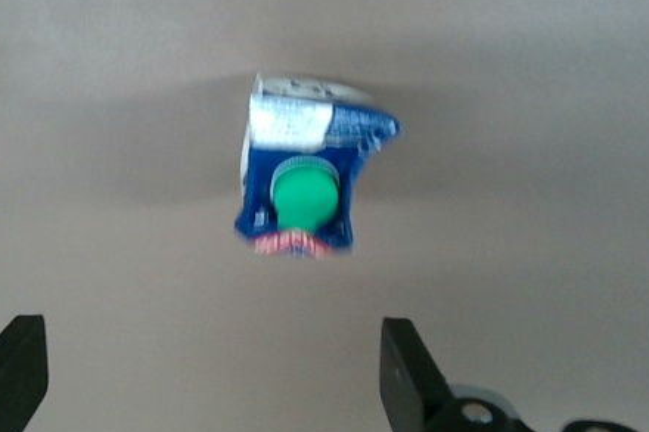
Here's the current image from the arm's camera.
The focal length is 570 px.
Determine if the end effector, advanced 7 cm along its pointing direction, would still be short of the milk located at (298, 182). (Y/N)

Y

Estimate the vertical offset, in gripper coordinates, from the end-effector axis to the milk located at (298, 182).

3.3 cm up

